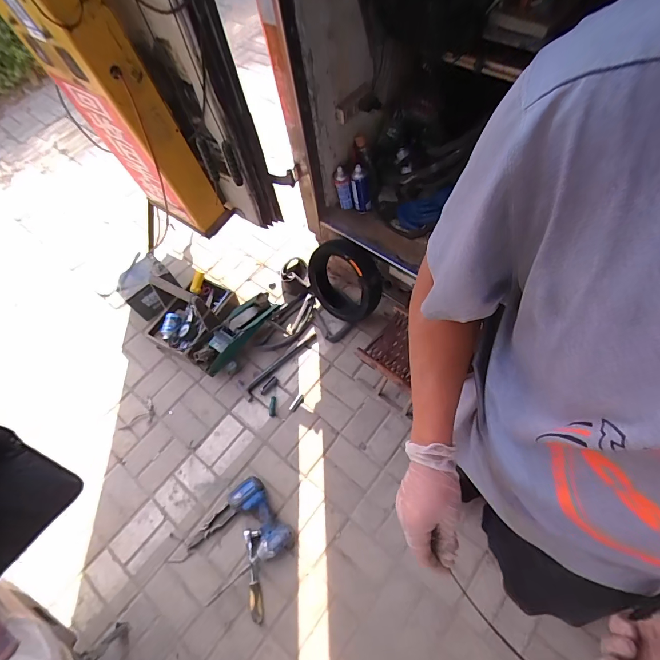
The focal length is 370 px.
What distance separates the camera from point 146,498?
51.06 inches

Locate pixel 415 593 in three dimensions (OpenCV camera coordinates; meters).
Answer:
(0.256, 0.788, 1.110)

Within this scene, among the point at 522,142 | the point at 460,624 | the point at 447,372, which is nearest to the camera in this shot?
the point at 522,142

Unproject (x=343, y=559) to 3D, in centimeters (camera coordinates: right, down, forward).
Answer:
(4.2, 71.5, 115.5)

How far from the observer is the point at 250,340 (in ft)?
4.87

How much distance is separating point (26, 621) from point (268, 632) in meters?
0.61

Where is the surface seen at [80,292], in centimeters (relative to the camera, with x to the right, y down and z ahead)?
(-116.0, -17.4, 172.3)

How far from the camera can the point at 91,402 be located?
1508mm

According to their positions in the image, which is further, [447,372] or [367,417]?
[367,417]

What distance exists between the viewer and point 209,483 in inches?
51.44

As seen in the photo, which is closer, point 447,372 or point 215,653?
point 447,372

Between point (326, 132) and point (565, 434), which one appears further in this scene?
point (326, 132)

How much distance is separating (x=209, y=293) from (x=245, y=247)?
301 mm

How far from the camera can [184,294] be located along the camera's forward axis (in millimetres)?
1386

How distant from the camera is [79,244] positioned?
1.83 m

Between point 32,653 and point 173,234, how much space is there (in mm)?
1409

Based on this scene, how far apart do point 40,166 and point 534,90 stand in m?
2.71

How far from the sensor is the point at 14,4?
818 millimetres

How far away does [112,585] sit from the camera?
1.19 meters

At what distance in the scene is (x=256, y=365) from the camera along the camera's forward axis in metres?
1.47

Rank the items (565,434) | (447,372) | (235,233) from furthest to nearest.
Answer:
(235,233) > (447,372) > (565,434)

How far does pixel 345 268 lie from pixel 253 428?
75.7cm

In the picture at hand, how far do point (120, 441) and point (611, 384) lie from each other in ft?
5.12
